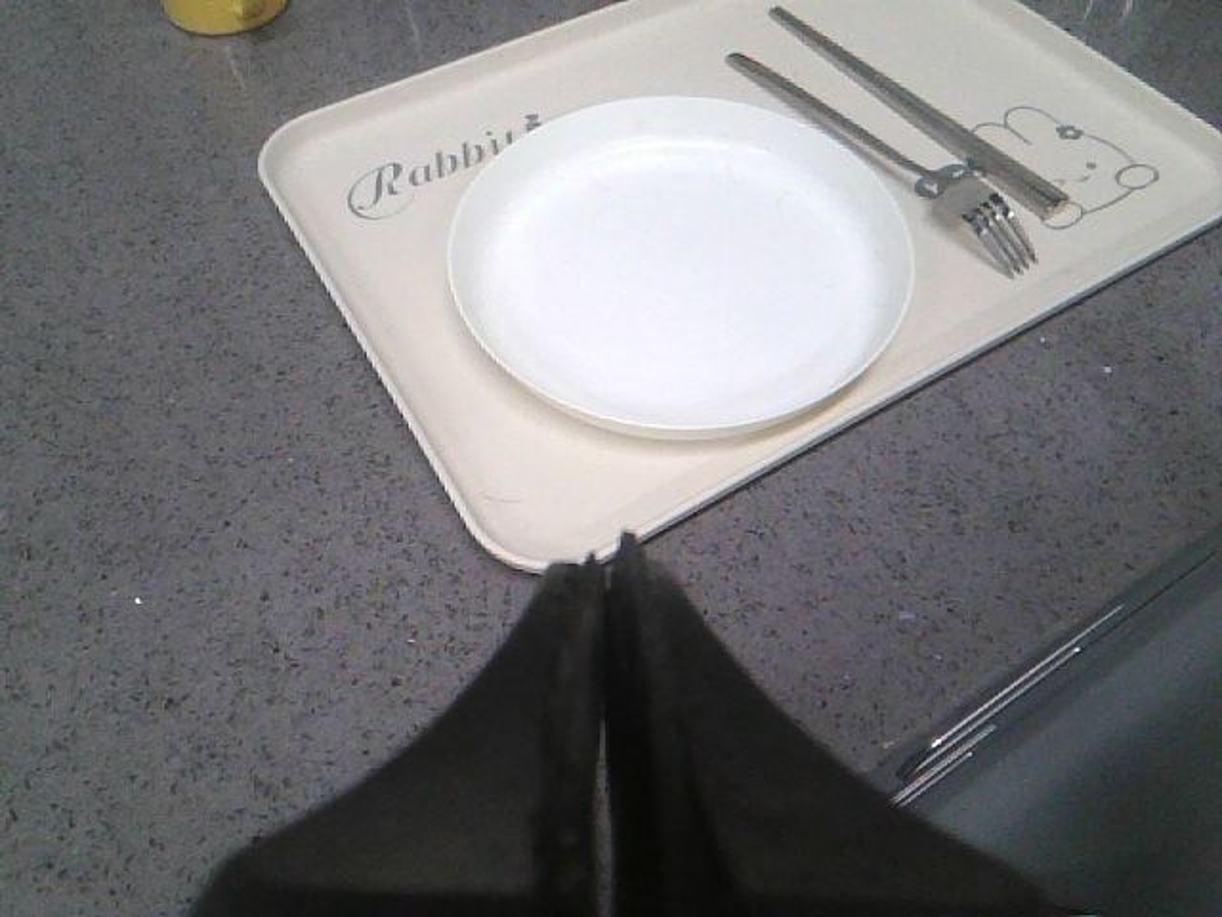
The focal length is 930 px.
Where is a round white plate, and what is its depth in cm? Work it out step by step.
Location: (680, 266)
Edges: (449, 267), (911, 267)
Apparent size = 911 - 449 = 462 px
Physical size ≈ 18.1 cm
Depth = focal length * physical size / apparent size = 930 * 18.1 / 462 = 36.4 cm
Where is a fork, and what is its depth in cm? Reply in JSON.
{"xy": [961, 195], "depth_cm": 39.8}
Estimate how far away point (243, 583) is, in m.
0.311
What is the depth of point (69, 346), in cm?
37.1
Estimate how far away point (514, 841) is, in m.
0.063
